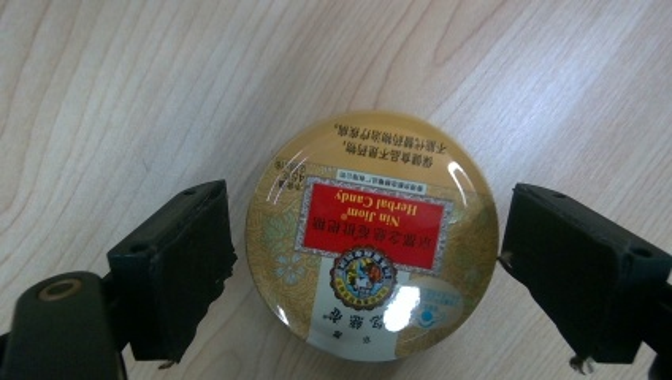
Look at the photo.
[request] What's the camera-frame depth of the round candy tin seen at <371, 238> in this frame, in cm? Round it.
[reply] 9 centimeters
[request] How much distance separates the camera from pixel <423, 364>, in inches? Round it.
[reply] 5 inches
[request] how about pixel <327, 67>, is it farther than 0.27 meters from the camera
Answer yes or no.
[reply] no
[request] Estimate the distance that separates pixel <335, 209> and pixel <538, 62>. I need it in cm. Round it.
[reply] 9 centimeters
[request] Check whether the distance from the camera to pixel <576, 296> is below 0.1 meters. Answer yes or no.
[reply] yes
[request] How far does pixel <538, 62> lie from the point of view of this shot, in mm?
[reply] 115 millimeters
